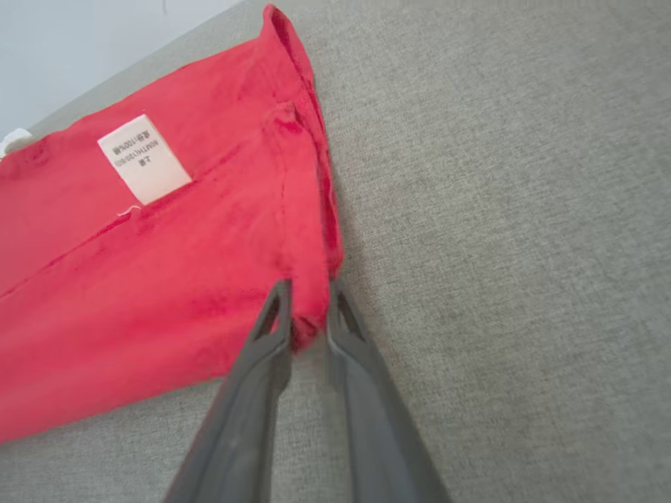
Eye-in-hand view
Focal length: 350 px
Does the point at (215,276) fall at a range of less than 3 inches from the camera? nope
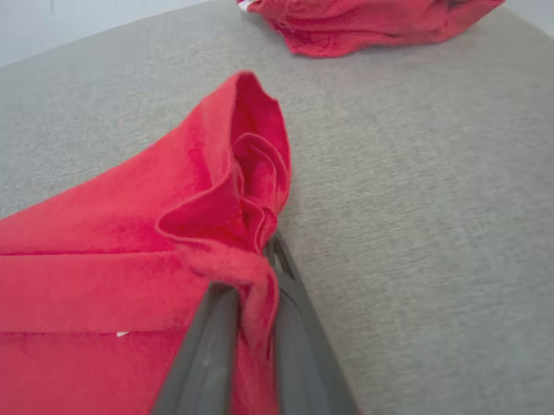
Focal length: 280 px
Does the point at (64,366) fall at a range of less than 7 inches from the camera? yep
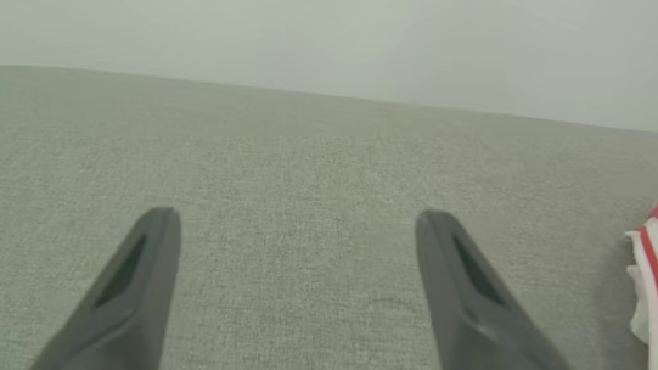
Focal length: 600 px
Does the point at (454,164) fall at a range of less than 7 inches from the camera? nope
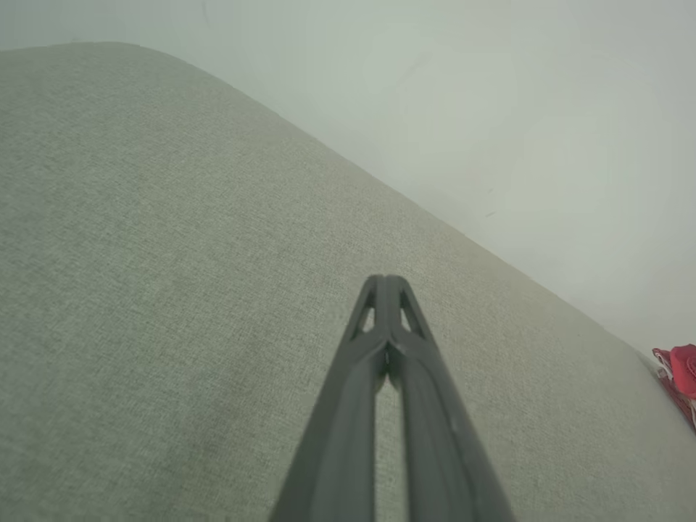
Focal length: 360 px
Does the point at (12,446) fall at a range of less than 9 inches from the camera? yep
